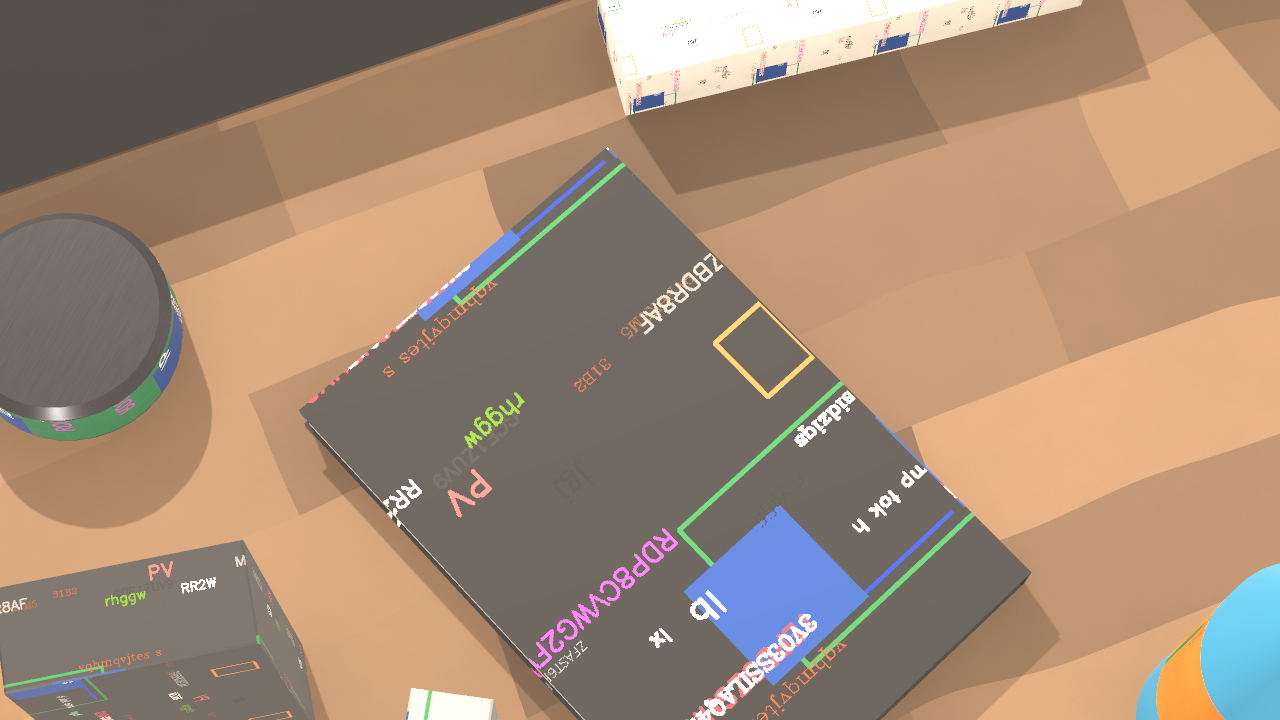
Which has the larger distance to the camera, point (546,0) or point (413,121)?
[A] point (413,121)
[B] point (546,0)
B
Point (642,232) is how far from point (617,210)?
1.4cm
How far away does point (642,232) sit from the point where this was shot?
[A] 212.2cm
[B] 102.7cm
B
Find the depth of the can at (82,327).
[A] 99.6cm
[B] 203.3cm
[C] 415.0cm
A
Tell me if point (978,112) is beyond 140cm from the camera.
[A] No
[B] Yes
A
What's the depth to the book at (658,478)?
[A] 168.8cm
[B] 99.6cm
B
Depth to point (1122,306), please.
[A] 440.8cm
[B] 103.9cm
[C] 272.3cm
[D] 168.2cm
B
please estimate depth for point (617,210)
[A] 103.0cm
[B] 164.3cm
A
